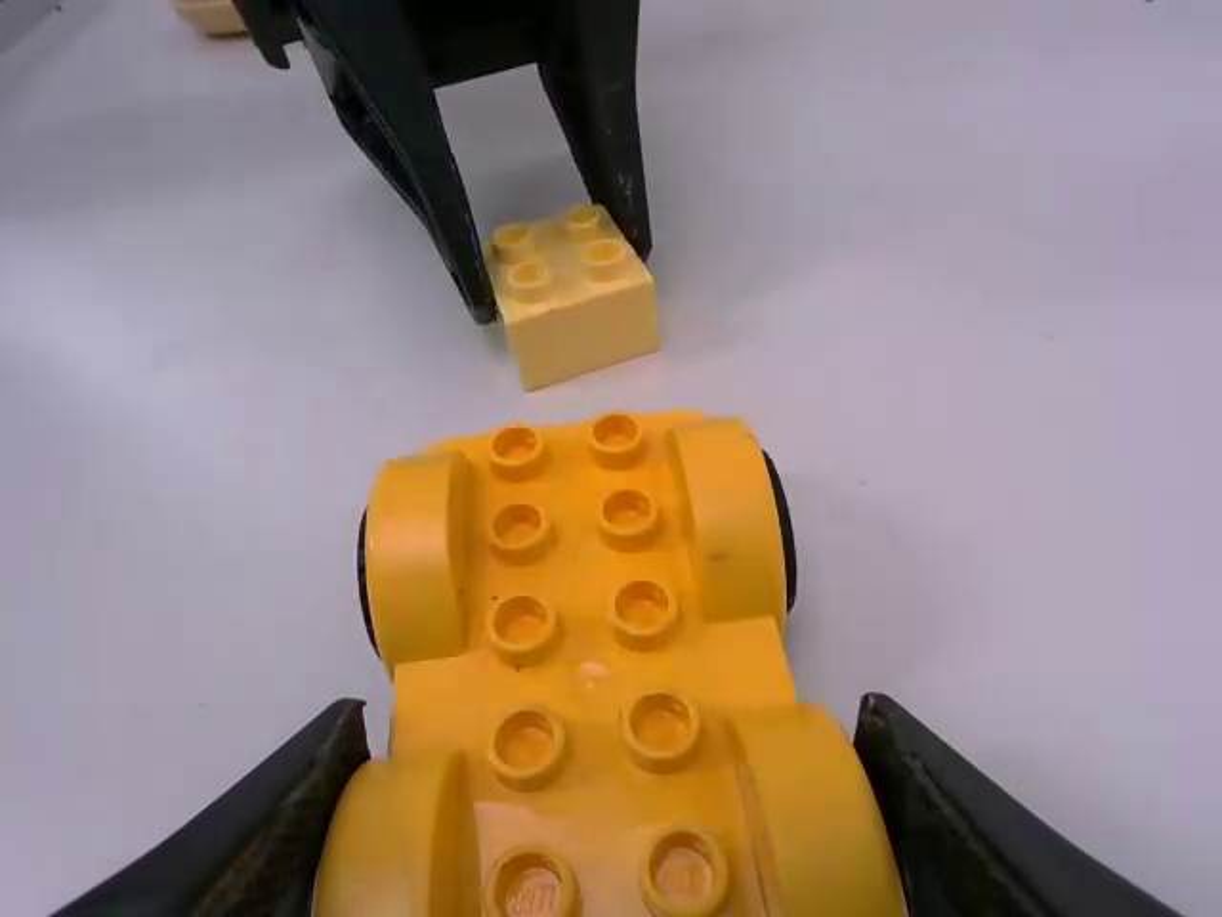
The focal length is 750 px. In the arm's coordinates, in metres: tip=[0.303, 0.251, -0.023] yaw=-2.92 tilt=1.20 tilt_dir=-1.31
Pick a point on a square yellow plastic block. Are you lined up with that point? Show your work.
Square yellow plastic block: at (575, 287)
Where the gripper would land if lowered vertically: (618, 742)
Error right in the image ~ -0.009 m
Error up in the image ~ 0.096 m
Image right, in the arm's axes = (cos(yaw), sin(yaw)) = (cos(-2.92), sin(-2.92)) = (-0.976, -0.220)
Image up, in the arm's axes = (-sin(yaw), cos(yaw)) = (0.220, -0.976)
Move = error right * image right + error up * image up = -0.009 * (-0.976, -0.220) + 0.096 * (0.220, -0.976) = (0.030, -0.092) m
Target = tip + move = (0.303, 0.251) + (0.030, -0.092) = (0.333, 0.159) m
Distance to move = sqrt(0.030**2 + (-0.092)**2) = 0.097 m
Lined up (within 0.02 m)? 0.097 >= 0.02, so no
